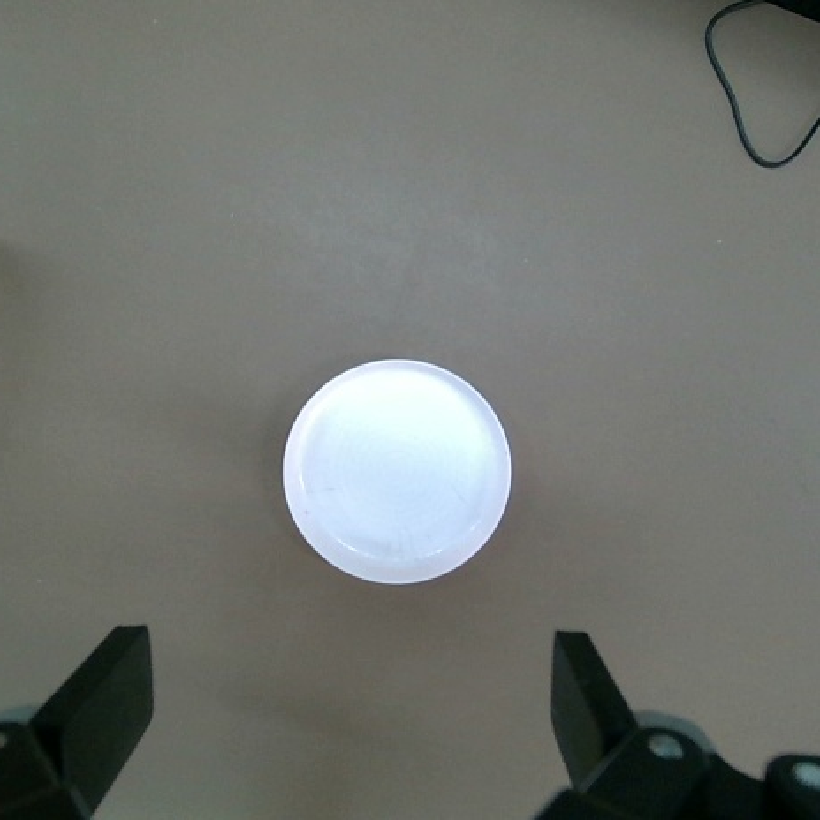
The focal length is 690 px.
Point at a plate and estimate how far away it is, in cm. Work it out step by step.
Location: (396, 474)
Edge pixels: (318, 392), (476, 551)
Apparent size = √((476 - 318)² + (551 - 392)²) = 224 px
Actual size ≈ 18.4 cm
Distance from the camera = focal length × actual size / apparent size = 690 × 18.4 / 224 = 56.7 cm
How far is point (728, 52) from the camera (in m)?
0.540
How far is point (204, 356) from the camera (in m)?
0.562
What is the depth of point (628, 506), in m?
0.574
